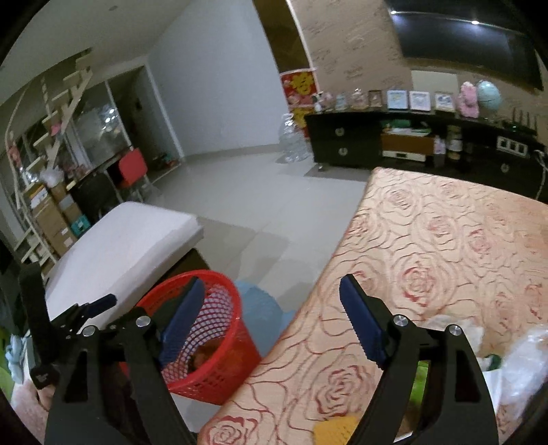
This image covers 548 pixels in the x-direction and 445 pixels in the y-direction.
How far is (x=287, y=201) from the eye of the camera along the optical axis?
1336 millimetres

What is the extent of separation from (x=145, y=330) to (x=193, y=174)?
276.6 cm

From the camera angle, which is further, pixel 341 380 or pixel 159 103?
pixel 159 103

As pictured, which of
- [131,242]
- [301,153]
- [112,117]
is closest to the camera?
[131,242]

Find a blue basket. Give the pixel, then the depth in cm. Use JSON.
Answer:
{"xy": [260, 312], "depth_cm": 43.0}

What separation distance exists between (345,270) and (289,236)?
29.74 inches

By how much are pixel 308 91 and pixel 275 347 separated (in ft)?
6.132

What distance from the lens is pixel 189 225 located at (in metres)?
0.575

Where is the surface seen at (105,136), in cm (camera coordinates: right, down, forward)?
(-266.1, -141.8, 235.2)

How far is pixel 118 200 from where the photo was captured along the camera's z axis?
1.893m

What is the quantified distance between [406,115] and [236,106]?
1.853 meters

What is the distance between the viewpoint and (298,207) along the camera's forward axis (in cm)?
124.5

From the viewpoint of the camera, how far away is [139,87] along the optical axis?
283.0cm

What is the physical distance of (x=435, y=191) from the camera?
1.284 feet

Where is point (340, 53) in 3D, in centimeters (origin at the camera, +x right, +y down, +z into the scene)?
(52.8, -133.3, 117.0)

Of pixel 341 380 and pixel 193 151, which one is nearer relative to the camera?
pixel 341 380

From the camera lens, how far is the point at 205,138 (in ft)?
9.206

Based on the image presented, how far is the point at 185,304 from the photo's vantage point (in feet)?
0.294
